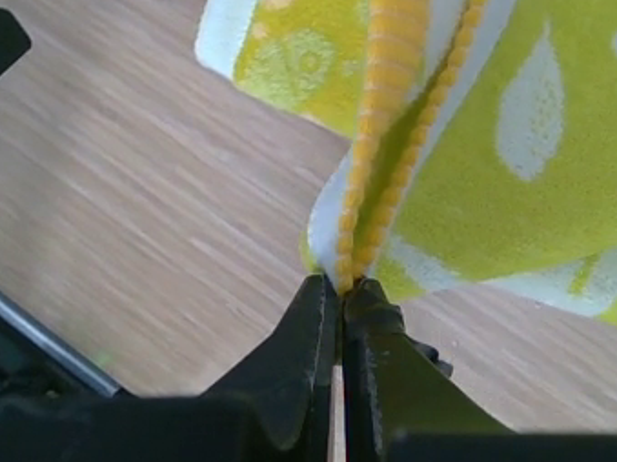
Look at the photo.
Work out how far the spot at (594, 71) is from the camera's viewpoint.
Its depth is about 22.3 centimeters.
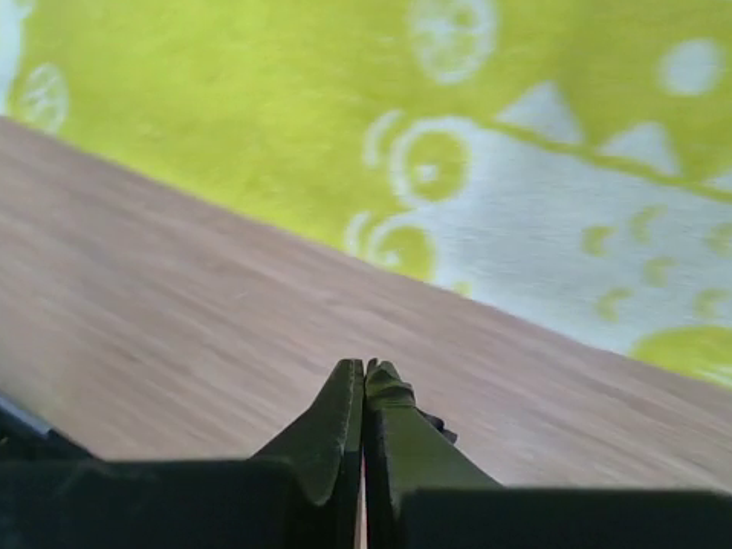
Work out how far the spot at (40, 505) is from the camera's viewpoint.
Its depth is about 3.3 centimeters.
